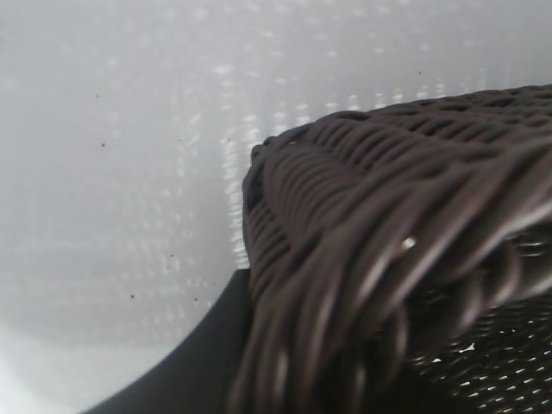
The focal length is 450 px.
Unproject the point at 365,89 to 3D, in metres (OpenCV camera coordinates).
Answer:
(0.034, -0.043, 0.182)

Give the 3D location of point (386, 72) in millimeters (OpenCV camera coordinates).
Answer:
(43, -50, 183)

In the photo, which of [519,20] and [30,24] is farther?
[519,20]

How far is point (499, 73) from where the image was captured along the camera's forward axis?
0.20m

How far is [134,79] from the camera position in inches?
5.98

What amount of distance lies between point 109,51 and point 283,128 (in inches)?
2.66

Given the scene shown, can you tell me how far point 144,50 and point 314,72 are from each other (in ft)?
0.21

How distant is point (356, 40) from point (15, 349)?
17.9 cm

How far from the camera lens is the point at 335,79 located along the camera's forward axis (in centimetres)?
17.6

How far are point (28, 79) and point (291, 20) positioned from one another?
0.09 metres

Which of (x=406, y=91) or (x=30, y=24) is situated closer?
(x=30, y=24)

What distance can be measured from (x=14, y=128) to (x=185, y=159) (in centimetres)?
5.6

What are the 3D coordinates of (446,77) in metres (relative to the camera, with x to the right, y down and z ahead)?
(0.071, -0.051, 0.192)

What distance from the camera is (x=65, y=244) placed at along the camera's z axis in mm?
166

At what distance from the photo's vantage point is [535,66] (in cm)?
20.5

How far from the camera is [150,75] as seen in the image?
15.3 cm

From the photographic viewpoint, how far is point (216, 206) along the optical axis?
7.09 inches

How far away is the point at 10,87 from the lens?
14.1cm

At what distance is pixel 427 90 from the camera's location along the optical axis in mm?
192

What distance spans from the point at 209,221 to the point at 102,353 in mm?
73
